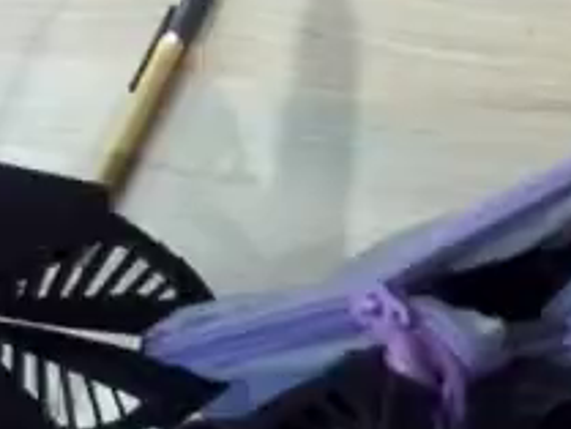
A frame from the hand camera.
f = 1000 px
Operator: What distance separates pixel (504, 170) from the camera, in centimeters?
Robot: The camera is 38.3 cm from pixel (504, 170).
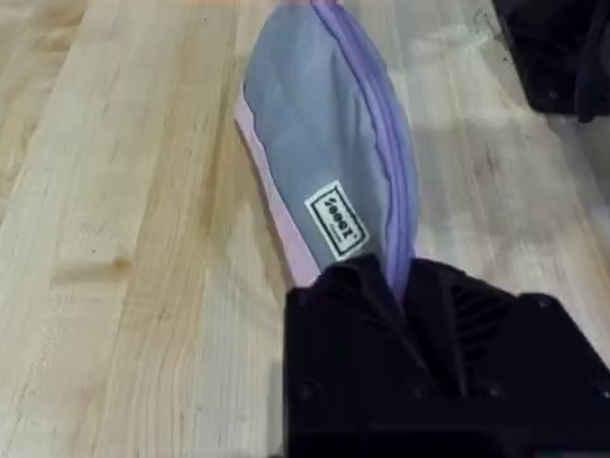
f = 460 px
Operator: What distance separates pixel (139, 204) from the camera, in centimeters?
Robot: The camera is 30.5 cm from pixel (139, 204).
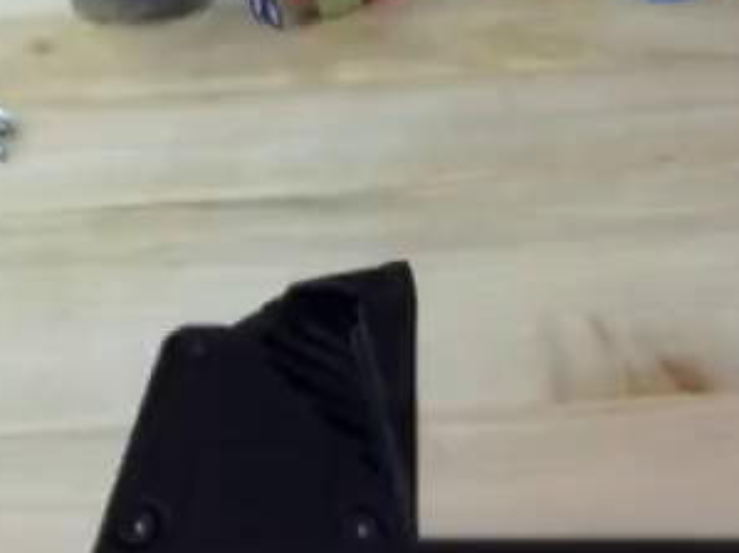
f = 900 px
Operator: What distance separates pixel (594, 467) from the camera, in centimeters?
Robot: The camera is 39.2 cm from pixel (594, 467).
